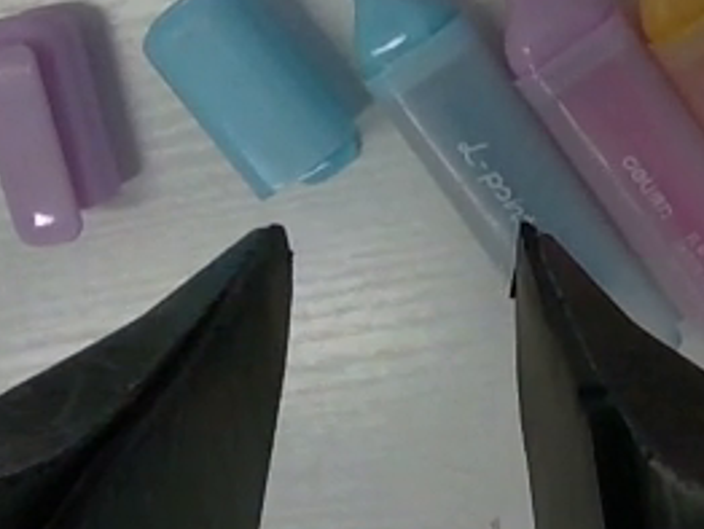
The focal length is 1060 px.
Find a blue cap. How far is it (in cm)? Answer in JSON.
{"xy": [248, 76], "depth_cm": 19.7}
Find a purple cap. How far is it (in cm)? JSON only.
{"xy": [28, 63], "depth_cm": 20.3}
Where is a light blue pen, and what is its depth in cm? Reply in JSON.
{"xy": [482, 143], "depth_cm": 19.8}
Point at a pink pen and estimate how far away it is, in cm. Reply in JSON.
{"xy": [589, 76], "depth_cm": 19.2}
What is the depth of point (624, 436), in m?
0.077
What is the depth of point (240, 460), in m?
0.117
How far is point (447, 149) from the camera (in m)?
0.200
